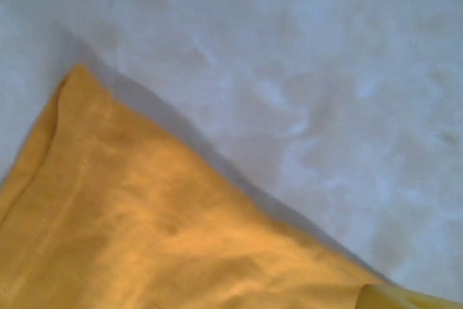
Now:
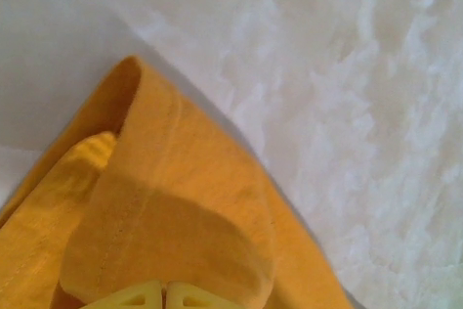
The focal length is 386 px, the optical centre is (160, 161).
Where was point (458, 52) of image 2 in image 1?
[363, 155]
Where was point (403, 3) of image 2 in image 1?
[267, 139]
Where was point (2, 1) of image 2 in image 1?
out of view
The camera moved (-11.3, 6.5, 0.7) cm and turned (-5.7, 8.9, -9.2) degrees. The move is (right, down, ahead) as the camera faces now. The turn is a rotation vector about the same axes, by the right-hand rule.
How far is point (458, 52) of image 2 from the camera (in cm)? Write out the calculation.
Match in image 1: (363, 155)
Lens distortion: too large to triangulate
Estimated depth ≈ 26.6 cm
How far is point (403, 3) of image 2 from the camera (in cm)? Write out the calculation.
Match in image 1: (267, 139)
Lens distortion: small
With the camera's turn undone = (267, 139) rotated by (5.7, -8.9, 9.2) degrees = (211, 114)
Parallax in x = 211 - 403 = -192 px
Pixels from centre = 211 - 160 = 51 px
Depth = (focal length * move right - pixels from centre * move ahead) / parallax = (386 * (-11.3) - 51 * 0.7) / (-192) = (-4361.8 - 35.7) / (-192) = -4397.5 / (-192) = 22.9 cm
